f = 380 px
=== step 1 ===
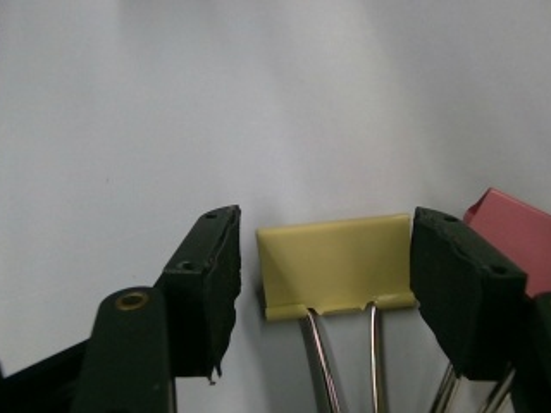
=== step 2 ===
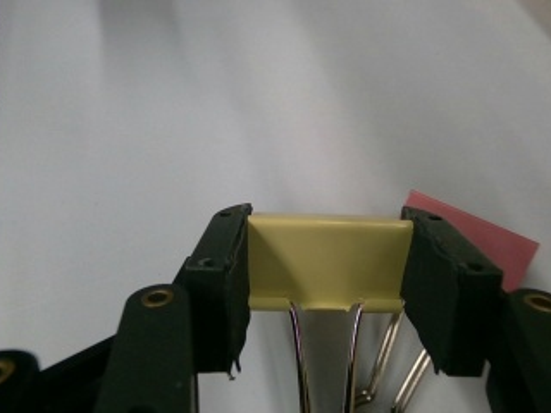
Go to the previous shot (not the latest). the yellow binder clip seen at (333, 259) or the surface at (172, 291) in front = surface at (172, 291)
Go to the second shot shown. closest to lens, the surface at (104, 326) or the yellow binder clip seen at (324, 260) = yellow binder clip seen at (324, 260)
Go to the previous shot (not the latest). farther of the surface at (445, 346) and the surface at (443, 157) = surface at (443, 157)
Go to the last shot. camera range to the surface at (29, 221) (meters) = 0.16
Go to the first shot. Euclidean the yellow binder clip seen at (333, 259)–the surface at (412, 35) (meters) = 0.11
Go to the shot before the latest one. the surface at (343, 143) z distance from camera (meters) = 0.13
